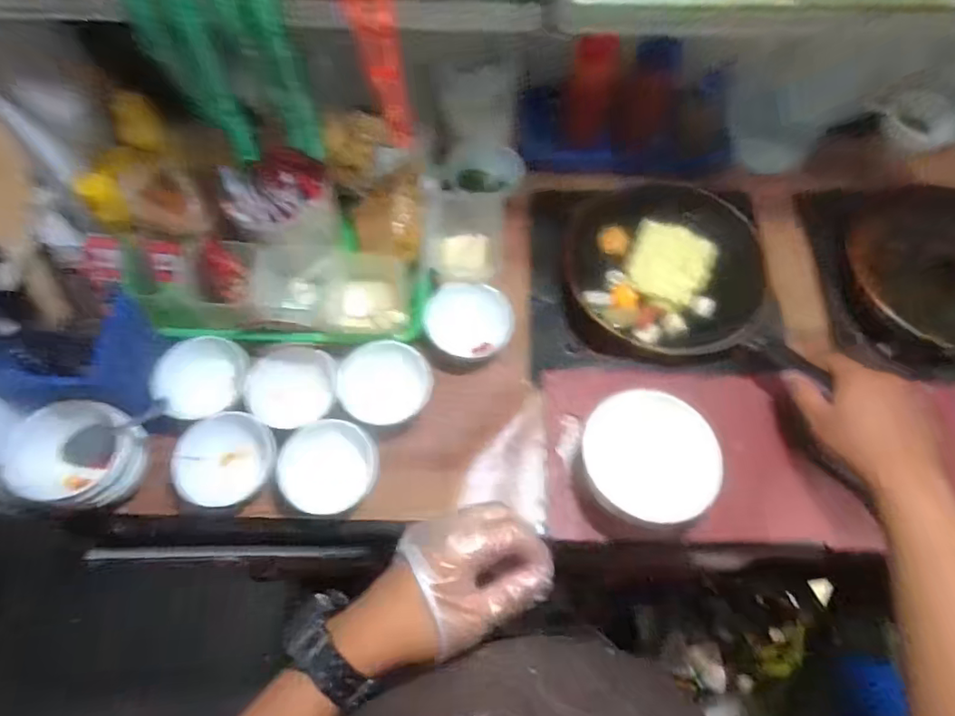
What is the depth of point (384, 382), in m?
0.582
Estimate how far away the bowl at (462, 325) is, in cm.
64.4
